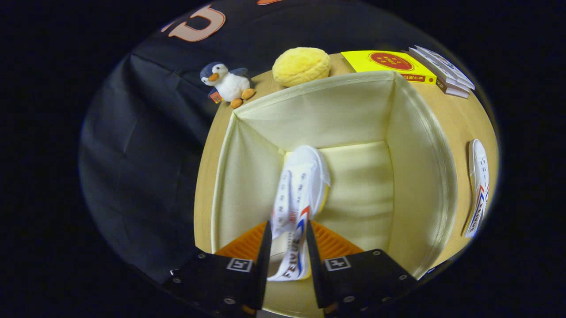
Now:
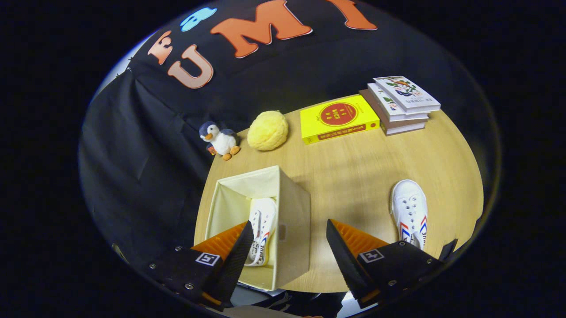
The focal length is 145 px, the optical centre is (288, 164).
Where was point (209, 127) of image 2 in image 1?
[215, 66]
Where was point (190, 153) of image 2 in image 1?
[186, 111]
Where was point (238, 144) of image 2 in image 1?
[252, 87]
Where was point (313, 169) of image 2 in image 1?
hidden
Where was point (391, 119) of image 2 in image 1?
[446, 80]
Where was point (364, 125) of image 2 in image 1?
[424, 77]
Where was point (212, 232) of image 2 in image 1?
[226, 228]
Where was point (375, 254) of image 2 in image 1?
on the gripper
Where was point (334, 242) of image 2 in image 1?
on the gripper
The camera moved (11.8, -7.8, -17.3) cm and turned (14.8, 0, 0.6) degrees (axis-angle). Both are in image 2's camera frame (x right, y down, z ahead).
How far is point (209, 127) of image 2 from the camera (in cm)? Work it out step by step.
In image 1: (215, 66)
Lens distortion: too large to triangulate
Estimated depth ≈ 57.3 cm
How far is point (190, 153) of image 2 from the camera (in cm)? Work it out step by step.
In image 1: (186, 111)
Lens distortion: too large to triangulate
Estimated depth ≈ 90.9 cm
